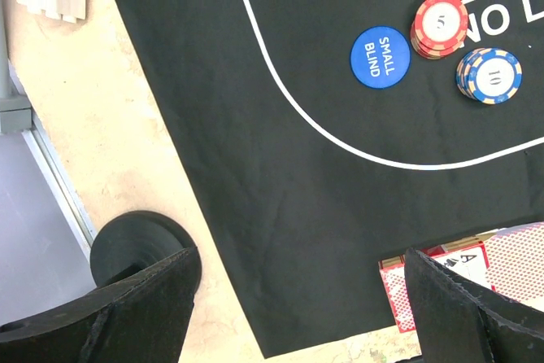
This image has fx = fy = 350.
The true width of the blue chip at column 380, row 52 is 4.8 cm.
The distance from the camera to the blue chip at column 380, row 52 is 28.5 cm.
